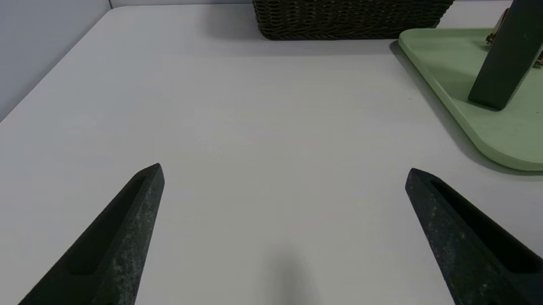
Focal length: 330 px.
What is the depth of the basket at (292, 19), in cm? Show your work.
Actual size: about 23.4 cm
Edge pixels: (257, 20), (439, 20)
Apparent size = 439 - 257 = 182 px
Depth = focal length * actual size / apparent size = 330 * 23.4 / 182 = 42.4 cm
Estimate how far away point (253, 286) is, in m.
0.188
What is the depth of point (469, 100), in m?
0.319
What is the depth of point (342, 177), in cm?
25.0
